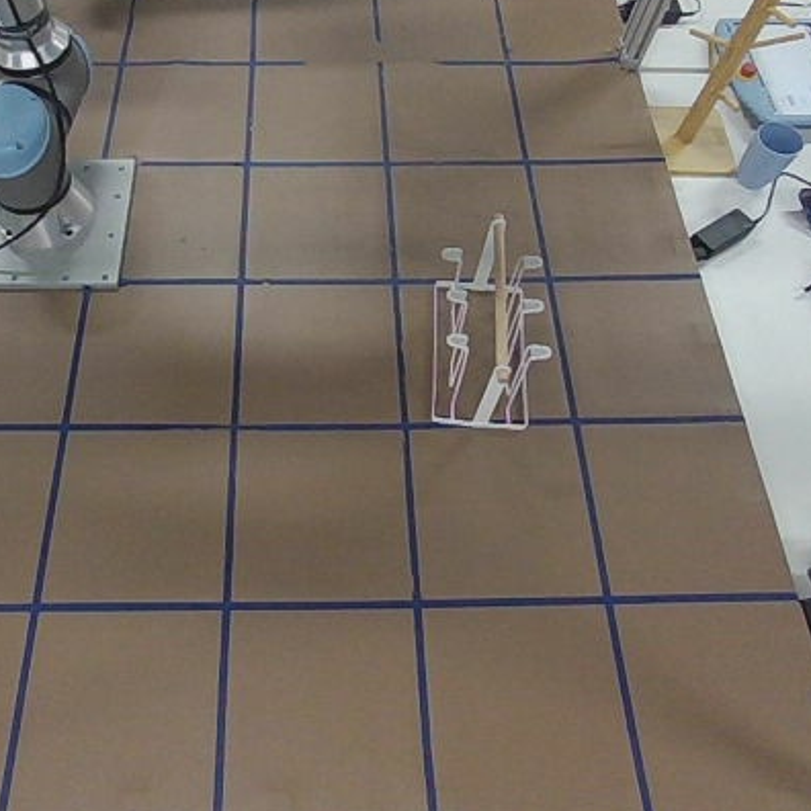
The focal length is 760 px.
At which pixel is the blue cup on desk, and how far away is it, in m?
(775, 144), 1.310 m
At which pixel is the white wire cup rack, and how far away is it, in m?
(476, 361), 1.105 m
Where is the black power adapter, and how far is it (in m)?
(738, 224), 1.301 m
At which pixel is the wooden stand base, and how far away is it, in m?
(699, 136), 1.395 m
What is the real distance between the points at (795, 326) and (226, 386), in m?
0.922
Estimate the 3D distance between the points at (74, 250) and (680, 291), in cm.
94.5
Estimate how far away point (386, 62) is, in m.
1.425
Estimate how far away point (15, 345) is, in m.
1.127
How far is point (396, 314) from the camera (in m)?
1.150
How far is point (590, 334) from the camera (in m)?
1.131
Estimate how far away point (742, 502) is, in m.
1.003
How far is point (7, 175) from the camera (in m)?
1.048
